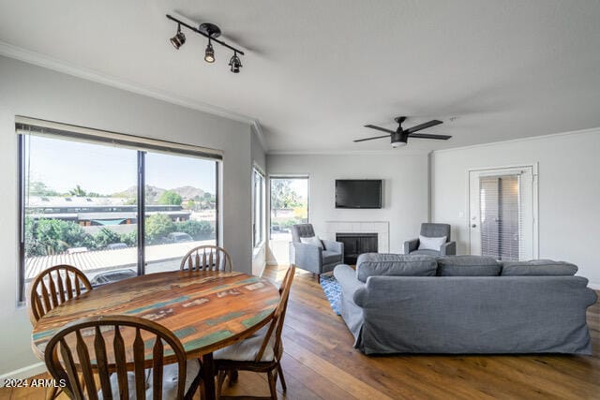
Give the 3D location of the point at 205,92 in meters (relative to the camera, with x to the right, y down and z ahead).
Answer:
(-1.00, -1.15, 2.56)

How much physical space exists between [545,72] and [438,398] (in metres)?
2.81

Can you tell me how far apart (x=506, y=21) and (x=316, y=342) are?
113 inches

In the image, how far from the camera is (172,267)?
2.81m

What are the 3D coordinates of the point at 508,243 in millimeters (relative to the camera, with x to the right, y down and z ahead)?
(3922, 811, 4523)

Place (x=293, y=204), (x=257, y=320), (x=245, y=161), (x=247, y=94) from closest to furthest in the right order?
(x=257, y=320) → (x=247, y=94) → (x=245, y=161) → (x=293, y=204)

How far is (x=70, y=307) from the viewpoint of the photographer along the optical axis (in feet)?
4.67

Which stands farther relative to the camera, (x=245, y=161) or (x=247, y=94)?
(x=245, y=161)

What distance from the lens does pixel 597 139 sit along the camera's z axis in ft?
12.2

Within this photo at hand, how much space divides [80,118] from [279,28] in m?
1.92

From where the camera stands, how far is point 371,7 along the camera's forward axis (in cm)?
142

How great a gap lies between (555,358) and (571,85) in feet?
8.39

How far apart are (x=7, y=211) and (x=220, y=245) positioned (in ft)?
6.04

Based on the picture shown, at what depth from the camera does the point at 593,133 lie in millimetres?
3752

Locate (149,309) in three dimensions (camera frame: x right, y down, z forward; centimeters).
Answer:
(-89, 65, 142)

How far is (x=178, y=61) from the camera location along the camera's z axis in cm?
201

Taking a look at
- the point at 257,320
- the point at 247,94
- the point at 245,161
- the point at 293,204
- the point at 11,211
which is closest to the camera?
the point at 257,320

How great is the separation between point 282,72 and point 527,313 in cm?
297

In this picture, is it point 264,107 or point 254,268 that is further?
point 254,268

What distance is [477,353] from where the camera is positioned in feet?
6.92

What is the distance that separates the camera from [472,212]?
16.1ft

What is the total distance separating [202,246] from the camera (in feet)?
7.96

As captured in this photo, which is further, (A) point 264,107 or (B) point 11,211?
(A) point 264,107
